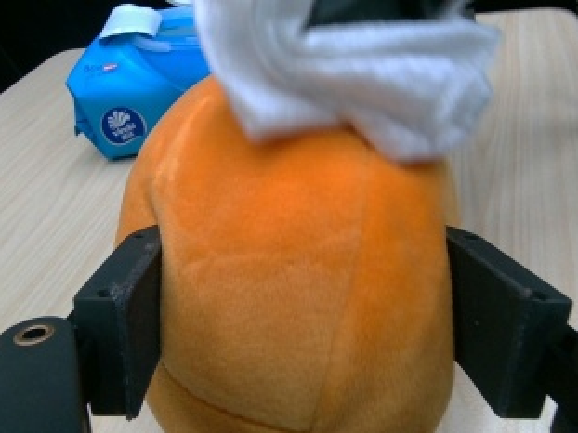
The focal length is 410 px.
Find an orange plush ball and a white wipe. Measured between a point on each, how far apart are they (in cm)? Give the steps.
Orange plush ball: at (298, 279), depth ~ 7.0 cm
White wipe: at (354, 75), depth ~ 7.2 cm
Gap across the image ~ 3.8 cm
Depth gap = 7.2 - 7.0 = 0.2 cm
Distance = sqrt(gap across the image**2 + depth gap**2) = sqrt(3.8**2 + 0.2**2) = 3.8 cm
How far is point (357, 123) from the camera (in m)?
0.072
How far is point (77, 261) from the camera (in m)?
0.255
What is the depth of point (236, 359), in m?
0.071
